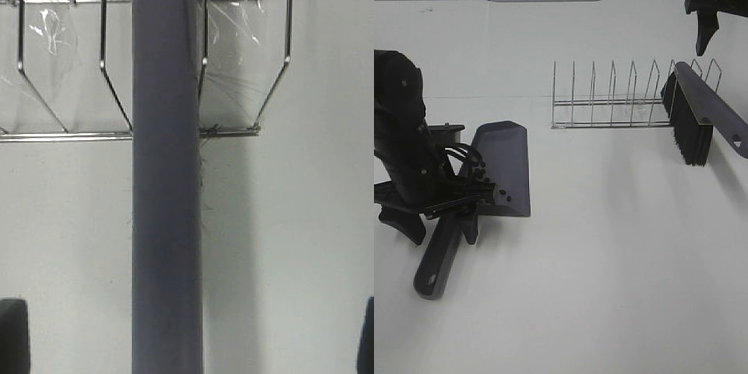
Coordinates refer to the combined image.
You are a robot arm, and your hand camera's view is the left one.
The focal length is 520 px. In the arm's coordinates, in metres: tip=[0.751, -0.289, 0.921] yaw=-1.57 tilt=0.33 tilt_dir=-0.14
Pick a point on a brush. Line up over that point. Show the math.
Brush: pixel (166, 279)
Going straight down, the gripper lands at: (179, 269)
Gap right in the picture ≈ -0.005 m
Gap up in the picture ≈ -0.004 m
Picture right, in the arm's axes = (cos(yaw), sin(yaw)) = (cos(-1.57), sin(-1.57)) = (0.001, -1.000)
Picture up, in the arm's axes = (-sin(yaw), cos(yaw)) = (1.000, 0.001)
Move = gap right * picture right + gap up * picture up = -0.005 * (0.001, -1.000) + (-0.004) * (1.000, 0.001) = (-0.004, 0.005) m
New position = tip + move = (0.751, -0.289) + (-0.004, 0.005) = (0.747, -0.284) m
Distance to move = sqrt((-0.004)^2 + 0.005^2) = 0.006 m
Lined up before moving (within 0.02 m)? 0.006 < 0.02, so yes
